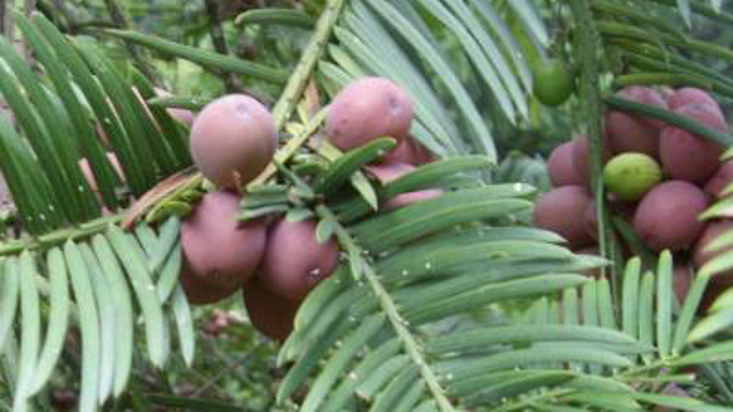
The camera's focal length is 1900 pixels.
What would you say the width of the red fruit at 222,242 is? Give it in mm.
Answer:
Roughly 18 millimetres.
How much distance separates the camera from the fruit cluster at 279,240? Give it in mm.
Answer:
Roughly 405 millimetres.
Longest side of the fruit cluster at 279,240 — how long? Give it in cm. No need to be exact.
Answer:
Roughly 6 centimetres.
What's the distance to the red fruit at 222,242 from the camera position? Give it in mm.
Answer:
Roughly 400 millimetres.
